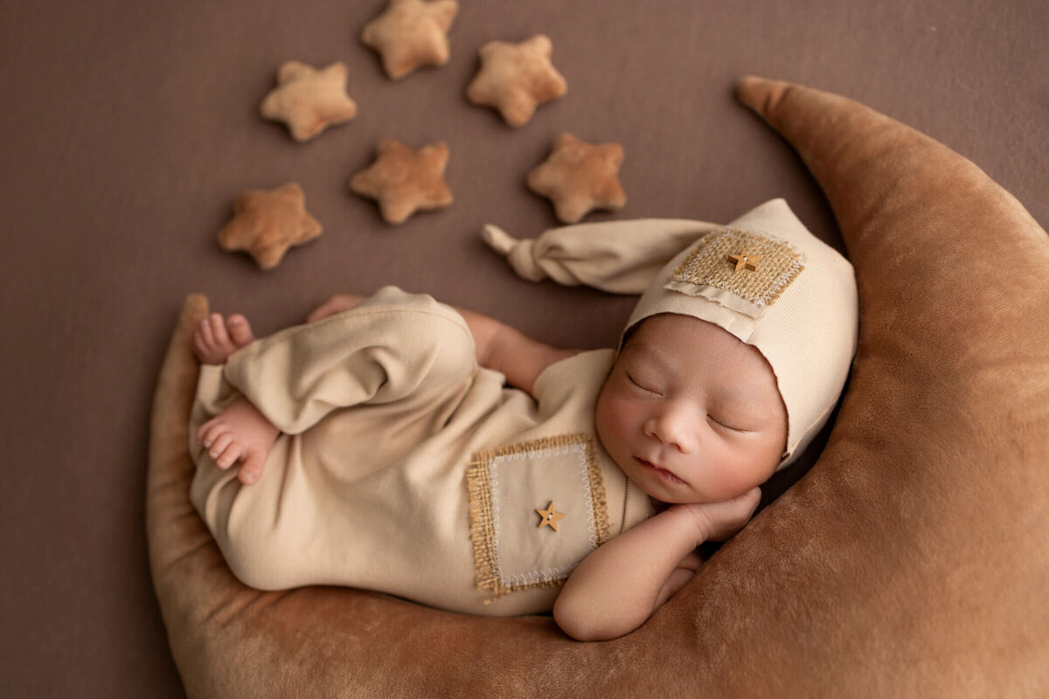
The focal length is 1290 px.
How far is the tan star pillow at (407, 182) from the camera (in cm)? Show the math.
Opposite edges: (348, 187), (449, 187)
True span: about 5.8 cm
Span in pixels = 449 - 348 = 101 px
Depth = focal length * true span / span in pixels = 1290 * 5.8 / 101 = 74.1 cm
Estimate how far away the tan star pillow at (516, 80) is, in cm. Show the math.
Opposite edges: (466, 88), (567, 88)
True span: about 5.9 cm
Span in pixels = 567 - 466 = 101 px
Depth = focal length * true span / span in pixels = 1290 * 5.9 / 101 = 75.4 cm
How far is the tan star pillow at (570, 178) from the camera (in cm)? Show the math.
Opposite edges: (526, 181), (620, 181)
True span: about 5.4 cm
Span in pixels = 620 - 526 = 94 px
Depth = focal length * true span / span in pixels = 1290 * 5.4 / 94 = 74.1 cm
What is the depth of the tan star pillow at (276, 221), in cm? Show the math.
Opposite edges: (221, 247), (302, 190)
True span: about 5.7 cm
Span in pixels = sqrt((302 - 221)^2 + (247 - 190)^2) = 99 px
Depth = focal length * true span / span in pixels = 1290 * 5.7 / 99 = 74.3 cm
